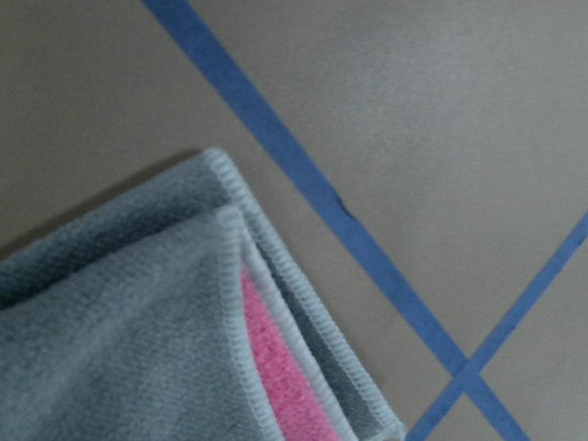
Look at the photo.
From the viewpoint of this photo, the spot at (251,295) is 152 millimeters away.
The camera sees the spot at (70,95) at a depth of 131 millimeters.
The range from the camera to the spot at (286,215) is 163 millimeters.
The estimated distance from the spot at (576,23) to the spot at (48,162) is 203 millimeters.
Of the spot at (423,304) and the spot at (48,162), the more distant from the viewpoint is the spot at (423,304).
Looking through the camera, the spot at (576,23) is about 202 millimeters away.
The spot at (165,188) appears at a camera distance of 143 millimeters.
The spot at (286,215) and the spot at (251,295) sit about 29 millimeters from each other.
